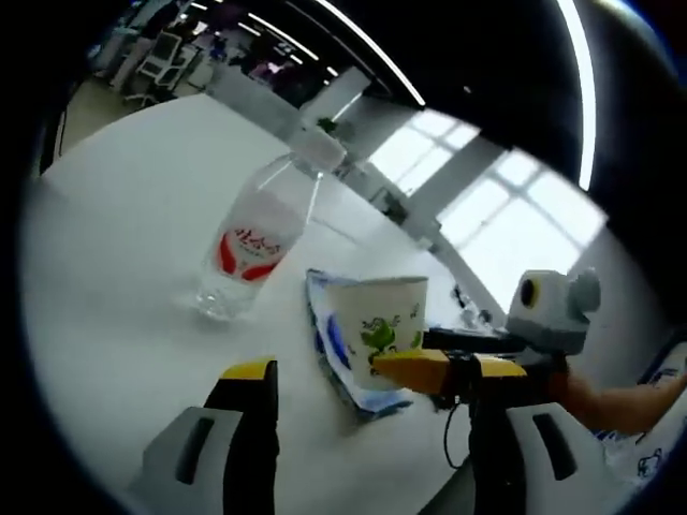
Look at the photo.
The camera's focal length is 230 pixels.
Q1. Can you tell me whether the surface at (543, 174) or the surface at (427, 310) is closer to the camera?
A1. The surface at (427, 310).

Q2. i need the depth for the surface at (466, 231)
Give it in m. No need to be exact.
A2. 2.6 m.

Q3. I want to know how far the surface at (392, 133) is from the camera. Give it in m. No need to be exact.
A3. 4.0 m.

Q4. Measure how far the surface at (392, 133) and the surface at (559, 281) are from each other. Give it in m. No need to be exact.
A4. 4.6 m.

